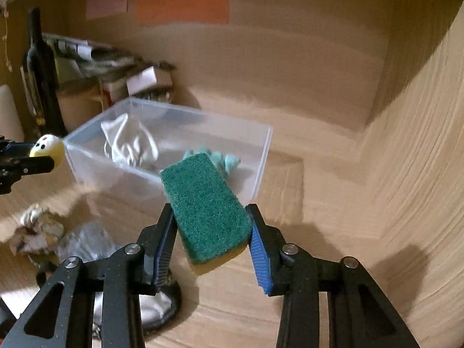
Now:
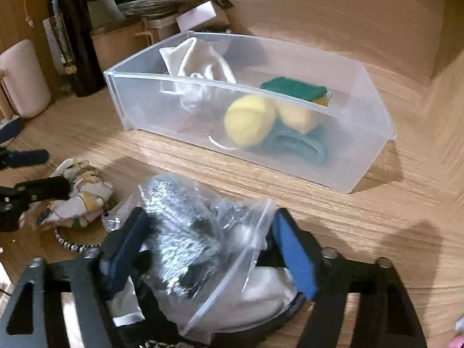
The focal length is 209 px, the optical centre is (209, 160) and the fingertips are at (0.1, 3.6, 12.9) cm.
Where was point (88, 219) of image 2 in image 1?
[49, 250]
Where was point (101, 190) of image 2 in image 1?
[56, 230]
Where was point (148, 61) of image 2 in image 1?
[94, 130]
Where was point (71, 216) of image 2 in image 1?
[38, 247]
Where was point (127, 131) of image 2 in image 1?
[78, 183]
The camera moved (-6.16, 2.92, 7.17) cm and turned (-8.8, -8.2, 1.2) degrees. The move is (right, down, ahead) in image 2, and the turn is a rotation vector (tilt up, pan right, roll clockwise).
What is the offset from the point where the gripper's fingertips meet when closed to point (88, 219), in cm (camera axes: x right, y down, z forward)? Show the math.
In image 1: (49, 250)
Lens distortion: too large to triangulate
Estimated depth ≈ 13.2 cm
Right of the camera ≈ -9.1 cm
Down from the camera ≈ 4.4 cm
Offset = (right, down, depth) - fingertips = (-9.1, 4.4, 13.2) - (0.1, 3.6, 12.9) = (-9.2, 0.8, 0.3) cm
If I closed now, would that point be between the fingertips? no
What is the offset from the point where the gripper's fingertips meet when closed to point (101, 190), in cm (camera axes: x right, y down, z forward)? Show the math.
In image 1: (56, 230)
Lens distortion: too large to triangulate
Estimated depth ≈ 14.5 cm
Right of the camera ≈ -8.4 cm
Down from the camera ≈ 2.4 cm
Offset = (right, down, depth) - fingertips = (-8.4, 2.4, 14.5) - (0.1, 3.6, 12.9) = (-8.5, -1.2, 1.6) cm
If I closed now, would that point be between the fingertips? no
